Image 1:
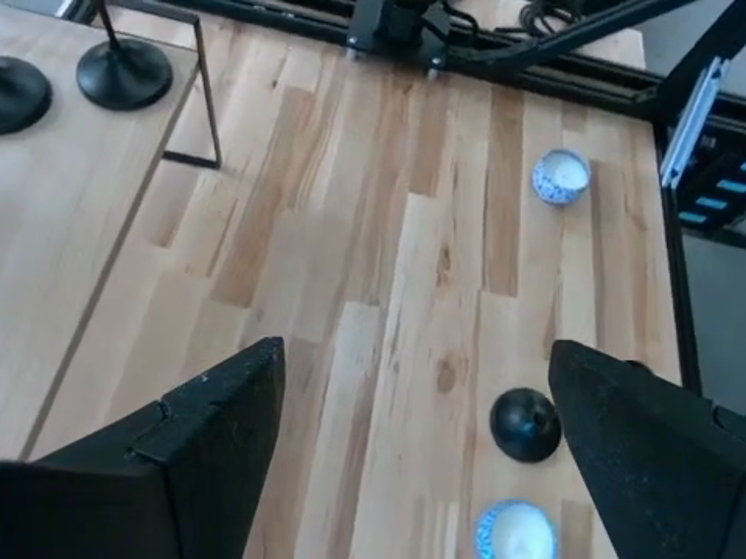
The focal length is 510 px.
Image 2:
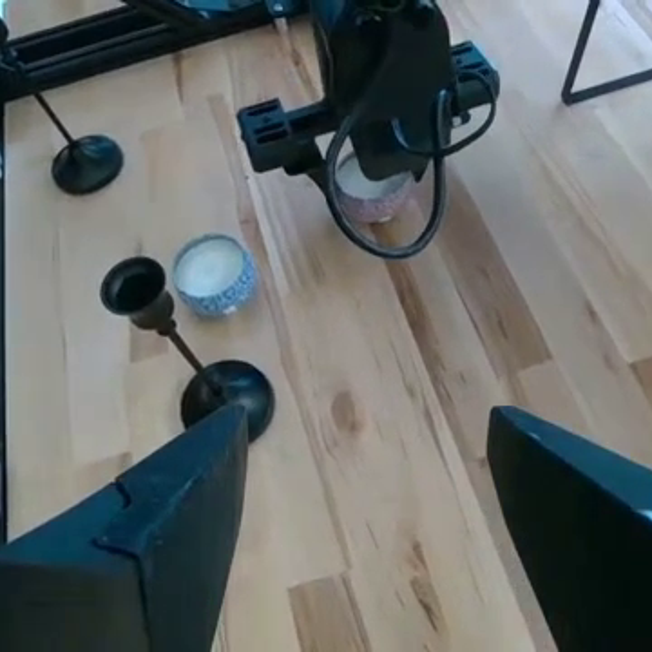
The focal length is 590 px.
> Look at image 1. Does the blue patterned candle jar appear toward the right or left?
right
